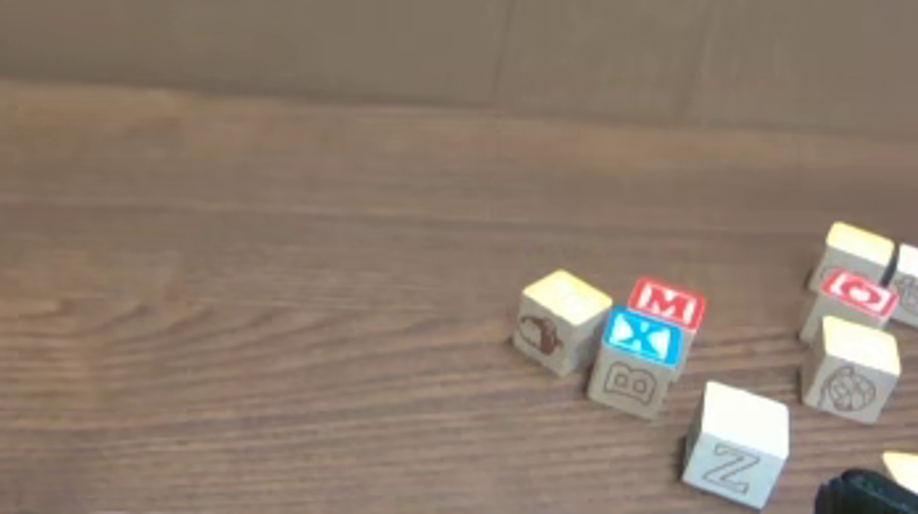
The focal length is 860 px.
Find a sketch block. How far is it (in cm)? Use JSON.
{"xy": [739, 430], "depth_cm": 31.7}
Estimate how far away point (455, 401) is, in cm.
36.2
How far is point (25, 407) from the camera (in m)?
0.336
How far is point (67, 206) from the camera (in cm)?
46.7
